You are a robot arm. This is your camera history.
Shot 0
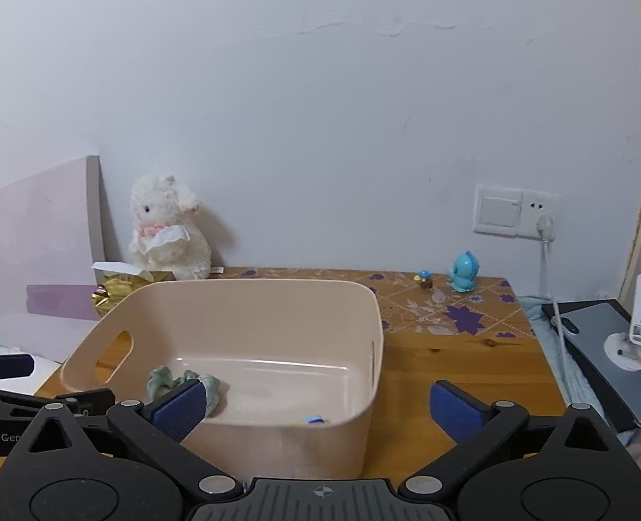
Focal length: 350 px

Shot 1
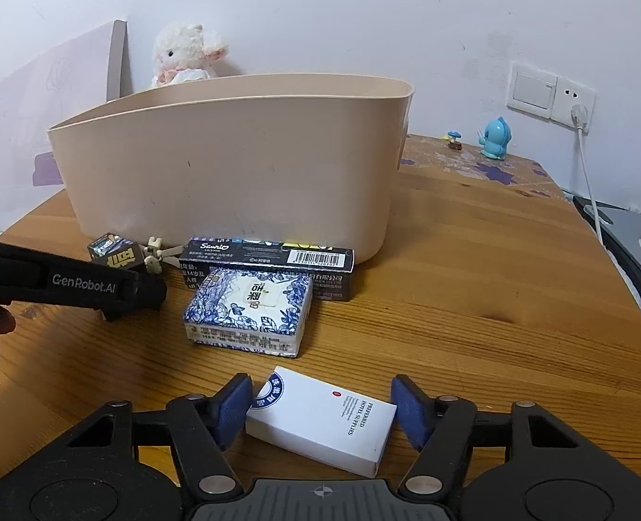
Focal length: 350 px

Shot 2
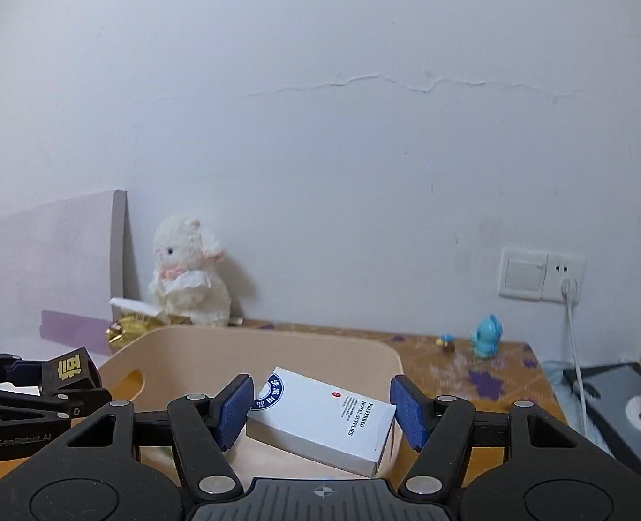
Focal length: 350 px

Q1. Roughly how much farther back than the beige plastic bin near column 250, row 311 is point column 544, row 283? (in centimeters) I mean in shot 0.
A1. 20.3 centimetres

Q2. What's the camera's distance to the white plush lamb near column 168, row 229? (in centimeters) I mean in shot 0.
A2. 58.9 centimetres

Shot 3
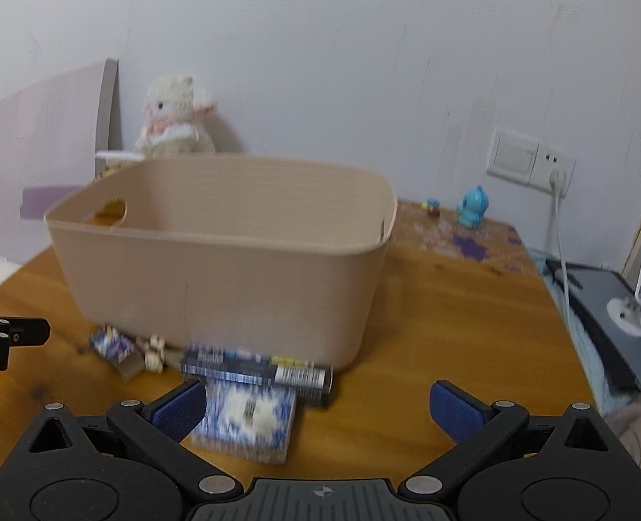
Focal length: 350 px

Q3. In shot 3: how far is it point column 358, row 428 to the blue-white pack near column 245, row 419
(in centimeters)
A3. 8.0 centimetres

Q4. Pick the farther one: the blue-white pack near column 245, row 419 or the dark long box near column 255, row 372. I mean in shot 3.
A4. the dark long box

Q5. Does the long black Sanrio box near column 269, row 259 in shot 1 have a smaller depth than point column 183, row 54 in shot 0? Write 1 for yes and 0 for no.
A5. 1

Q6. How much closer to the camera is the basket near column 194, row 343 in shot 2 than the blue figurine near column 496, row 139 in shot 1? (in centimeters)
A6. 9.3 centimetres

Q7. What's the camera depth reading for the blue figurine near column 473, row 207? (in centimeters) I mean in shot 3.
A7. 54.7 centimetres

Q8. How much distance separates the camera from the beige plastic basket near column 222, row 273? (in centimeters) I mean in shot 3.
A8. 20.9 centimetres

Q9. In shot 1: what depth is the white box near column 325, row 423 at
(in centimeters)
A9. 11.9 centimetres

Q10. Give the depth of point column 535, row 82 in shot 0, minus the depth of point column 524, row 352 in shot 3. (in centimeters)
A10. 17.2 centimetres

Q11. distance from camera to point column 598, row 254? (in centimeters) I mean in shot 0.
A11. 56.6 centimetres

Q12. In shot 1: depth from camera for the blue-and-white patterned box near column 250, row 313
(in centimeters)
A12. 17.7 centimetres

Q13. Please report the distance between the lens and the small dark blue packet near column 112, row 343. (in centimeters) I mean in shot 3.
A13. 24.7 centimetres

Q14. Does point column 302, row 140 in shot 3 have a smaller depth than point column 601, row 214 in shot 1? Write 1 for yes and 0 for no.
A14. 0

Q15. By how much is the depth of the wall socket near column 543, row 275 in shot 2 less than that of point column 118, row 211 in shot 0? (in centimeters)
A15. 17.6 centimetres

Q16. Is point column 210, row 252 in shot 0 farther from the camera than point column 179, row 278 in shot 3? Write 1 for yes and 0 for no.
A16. 1

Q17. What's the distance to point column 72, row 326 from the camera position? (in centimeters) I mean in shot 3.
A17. 29.0 centimetres

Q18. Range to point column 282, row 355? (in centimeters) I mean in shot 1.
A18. 17.9 centimetres

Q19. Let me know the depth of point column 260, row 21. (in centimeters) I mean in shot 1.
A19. 54.6 centimetres

